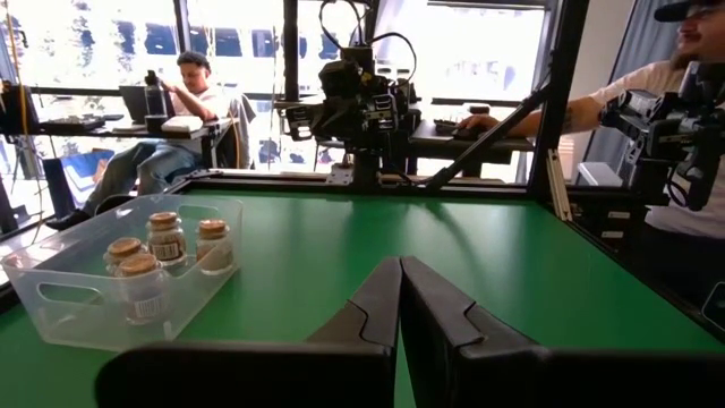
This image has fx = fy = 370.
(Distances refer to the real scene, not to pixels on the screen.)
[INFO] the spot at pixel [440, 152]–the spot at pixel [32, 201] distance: 118.2 inches
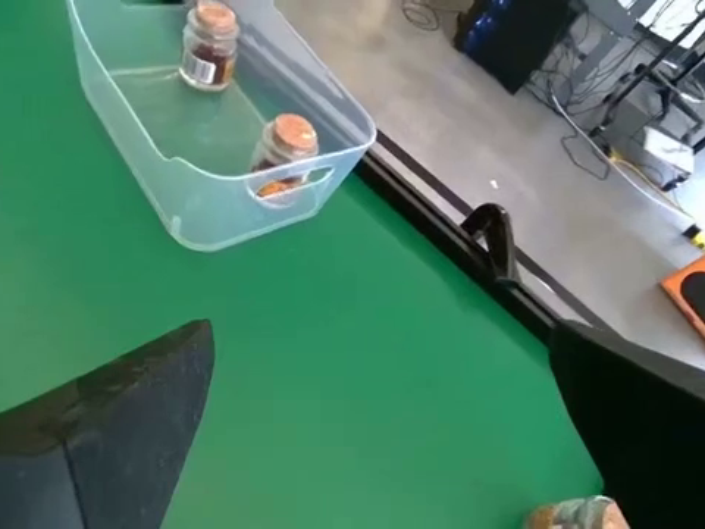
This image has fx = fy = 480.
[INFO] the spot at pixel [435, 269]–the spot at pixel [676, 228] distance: 100.2 inches
